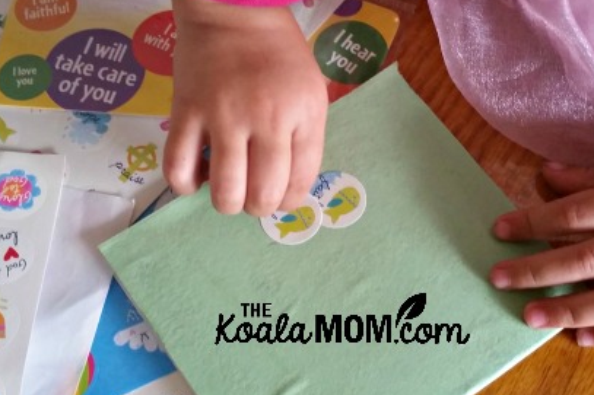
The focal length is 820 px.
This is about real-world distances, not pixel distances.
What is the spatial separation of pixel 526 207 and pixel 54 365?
0.86 ft

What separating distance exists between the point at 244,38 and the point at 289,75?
0.10 feet

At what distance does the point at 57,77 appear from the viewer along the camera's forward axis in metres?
0.48

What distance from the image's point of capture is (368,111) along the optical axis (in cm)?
47

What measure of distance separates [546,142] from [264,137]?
0.56 feet

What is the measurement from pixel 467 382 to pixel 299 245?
0.11 m

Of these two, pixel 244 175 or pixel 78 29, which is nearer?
pixel 244 175

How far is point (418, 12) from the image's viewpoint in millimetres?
511

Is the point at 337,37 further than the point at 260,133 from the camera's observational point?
Yes

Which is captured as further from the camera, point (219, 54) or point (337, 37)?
point (337, 37)

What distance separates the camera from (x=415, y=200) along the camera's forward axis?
1.45ft

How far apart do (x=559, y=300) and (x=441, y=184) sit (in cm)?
9

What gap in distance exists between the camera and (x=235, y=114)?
0.41 m

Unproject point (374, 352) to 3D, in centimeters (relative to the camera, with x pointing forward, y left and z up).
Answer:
(41, -4, -8)

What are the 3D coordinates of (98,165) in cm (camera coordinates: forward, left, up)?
(46, 11, 2)

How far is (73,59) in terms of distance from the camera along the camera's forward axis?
489mm

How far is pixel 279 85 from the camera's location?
0.41 metres

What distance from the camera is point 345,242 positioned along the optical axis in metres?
0.43

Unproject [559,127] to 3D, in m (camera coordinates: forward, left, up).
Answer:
(0.47, -0.15, 0.04)

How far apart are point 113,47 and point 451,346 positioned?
262 millimetres

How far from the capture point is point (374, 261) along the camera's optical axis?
1.40ft
